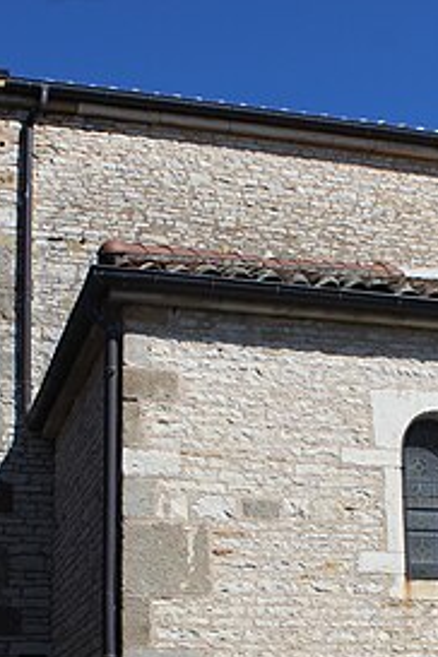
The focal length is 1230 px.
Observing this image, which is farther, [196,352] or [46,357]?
[46,357]

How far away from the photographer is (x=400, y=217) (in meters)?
13.1

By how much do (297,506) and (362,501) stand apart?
464 mm

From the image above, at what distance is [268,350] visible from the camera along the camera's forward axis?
833 centimetres

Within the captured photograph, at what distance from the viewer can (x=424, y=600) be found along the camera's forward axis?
7.99 m

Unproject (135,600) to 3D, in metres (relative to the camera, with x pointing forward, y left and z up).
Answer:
(7.53, 0.52, -1.67)

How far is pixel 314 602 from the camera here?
25.6 ft

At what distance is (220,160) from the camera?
42.0ft

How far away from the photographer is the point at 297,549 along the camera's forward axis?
25.9 feet

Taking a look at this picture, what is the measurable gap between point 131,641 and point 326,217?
6419 millimetres

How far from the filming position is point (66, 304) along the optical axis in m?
11.8

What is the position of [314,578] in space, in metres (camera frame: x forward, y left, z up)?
(7.84, -0.61, -1.61)

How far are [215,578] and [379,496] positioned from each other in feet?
4.19

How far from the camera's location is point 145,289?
807 centimetres

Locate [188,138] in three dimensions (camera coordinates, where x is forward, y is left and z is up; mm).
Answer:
(12789, 297, 1903)

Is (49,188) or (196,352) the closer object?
(196,352)

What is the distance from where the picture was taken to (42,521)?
11.1 meters

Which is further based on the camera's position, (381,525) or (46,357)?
(46,357)

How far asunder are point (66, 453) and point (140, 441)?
267 centimetres

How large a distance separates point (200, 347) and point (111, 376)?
0.63m

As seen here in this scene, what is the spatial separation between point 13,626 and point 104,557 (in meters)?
3.26
